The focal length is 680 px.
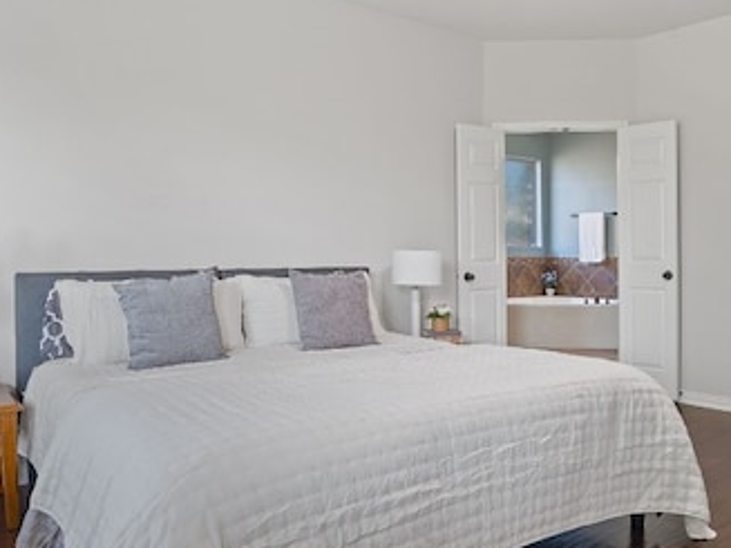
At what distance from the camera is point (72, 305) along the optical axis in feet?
10.9

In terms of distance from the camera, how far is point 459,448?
204 cm

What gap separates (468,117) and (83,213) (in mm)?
2883

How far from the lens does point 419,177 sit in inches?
195

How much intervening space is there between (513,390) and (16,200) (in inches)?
103

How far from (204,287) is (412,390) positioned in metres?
1.46

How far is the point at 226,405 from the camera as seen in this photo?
2.12m

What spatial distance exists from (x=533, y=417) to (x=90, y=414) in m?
1.42

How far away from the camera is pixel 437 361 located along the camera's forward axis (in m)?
2.87

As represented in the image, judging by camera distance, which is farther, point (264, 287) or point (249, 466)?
point (264, 287)

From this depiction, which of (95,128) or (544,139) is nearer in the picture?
(95,128)

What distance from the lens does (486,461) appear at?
2.11 meters

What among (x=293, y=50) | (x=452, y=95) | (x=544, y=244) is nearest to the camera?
(x=293, y=50)

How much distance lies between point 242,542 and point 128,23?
3.06 metres

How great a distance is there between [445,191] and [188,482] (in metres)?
3.78

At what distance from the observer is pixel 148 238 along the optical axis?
3835 millimetres

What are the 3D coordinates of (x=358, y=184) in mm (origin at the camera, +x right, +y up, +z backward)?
(-31, 606, -4644)

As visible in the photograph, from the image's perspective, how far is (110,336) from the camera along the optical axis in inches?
128

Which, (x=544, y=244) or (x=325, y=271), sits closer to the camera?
(x=325, y=271)

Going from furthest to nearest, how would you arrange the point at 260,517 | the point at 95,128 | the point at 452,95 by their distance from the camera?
the point at 452,95 → the point at 95,128 → the point at 260,517

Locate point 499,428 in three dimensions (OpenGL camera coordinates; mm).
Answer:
(432, -490, -2148)

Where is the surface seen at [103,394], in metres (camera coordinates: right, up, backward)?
(-0.87, -0.40, -2.37)

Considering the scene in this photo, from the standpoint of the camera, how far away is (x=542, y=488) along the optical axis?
225 centimetres
